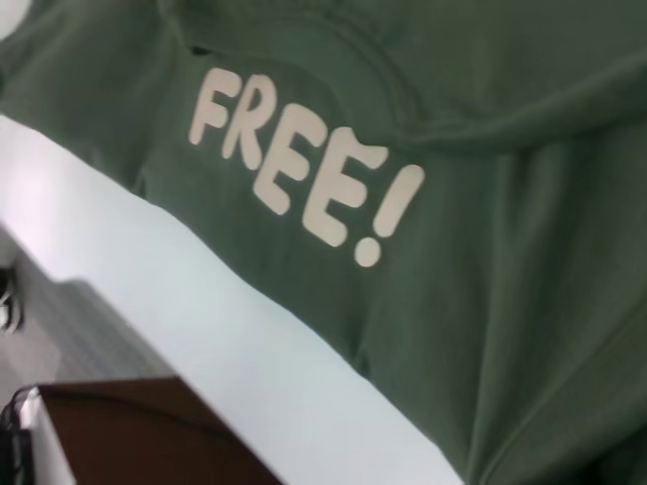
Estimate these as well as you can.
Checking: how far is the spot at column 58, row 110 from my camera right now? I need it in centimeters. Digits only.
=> 52.8
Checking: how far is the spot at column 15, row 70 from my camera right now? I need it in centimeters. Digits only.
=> 59.6
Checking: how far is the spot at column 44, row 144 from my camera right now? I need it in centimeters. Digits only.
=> 56.6
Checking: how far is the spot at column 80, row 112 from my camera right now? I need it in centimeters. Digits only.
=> 50.5
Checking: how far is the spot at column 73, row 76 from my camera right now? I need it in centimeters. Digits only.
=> 51.4
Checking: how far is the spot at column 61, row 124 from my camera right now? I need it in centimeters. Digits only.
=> 52.4
